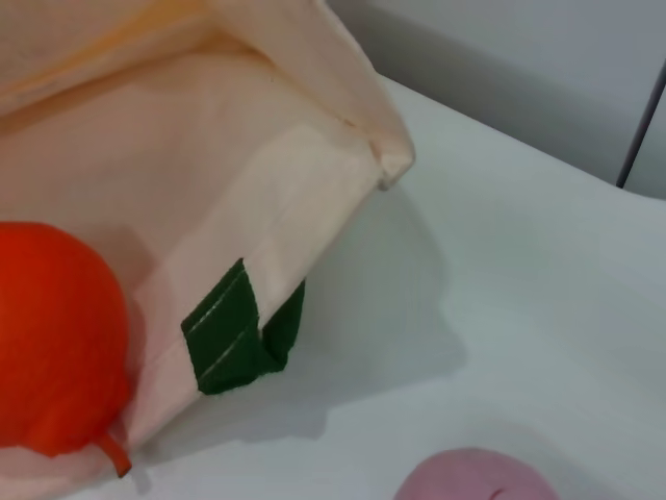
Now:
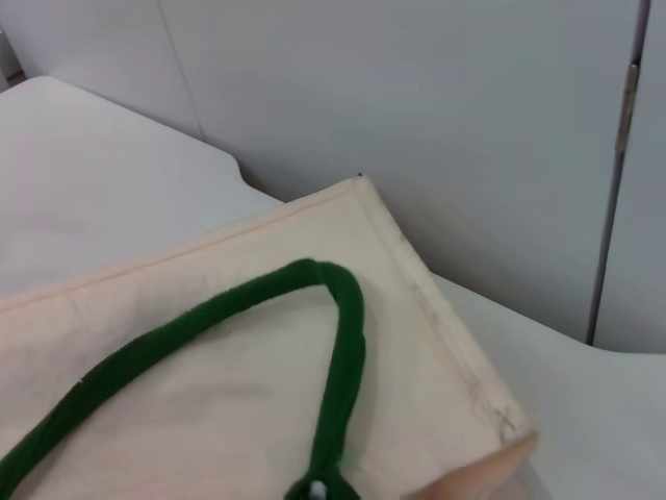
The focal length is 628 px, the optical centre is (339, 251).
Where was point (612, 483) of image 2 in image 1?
[648, 337]
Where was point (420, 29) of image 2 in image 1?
out of view
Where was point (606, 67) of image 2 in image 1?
out of view
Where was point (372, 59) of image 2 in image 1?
out of view
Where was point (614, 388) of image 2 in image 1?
[651, 235]
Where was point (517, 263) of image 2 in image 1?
[543, 93]
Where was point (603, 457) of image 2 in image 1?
[637, 309]
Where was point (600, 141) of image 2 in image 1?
out of view
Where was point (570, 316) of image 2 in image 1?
[596, 159]
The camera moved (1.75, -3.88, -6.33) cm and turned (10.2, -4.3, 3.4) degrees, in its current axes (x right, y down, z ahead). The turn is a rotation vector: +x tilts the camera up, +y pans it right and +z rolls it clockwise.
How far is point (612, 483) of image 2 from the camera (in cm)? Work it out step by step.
Match in image 1: (648, 337)
Lens distortion: small
With the camera's turn undone = (648, 337) rotated by (-10.2, 4.3, -3.4) degrees = (732, 439)
Shift in x = 732 − 612 = 120 px
Pixels from centre = 732 − 339 = 393 px
Depth = (focal length × move right − pixels from centre × move ahead) / shift = (628 × 1.75 − 393 × (-6.33)) / 120 = (1099 − (-2487.69)) / 120 = 3586.69 / 120 = 29.9 cm
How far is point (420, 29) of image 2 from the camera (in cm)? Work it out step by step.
Match in image 1: out of view, so can't triangulate
Depth ≈ 35.8 cm
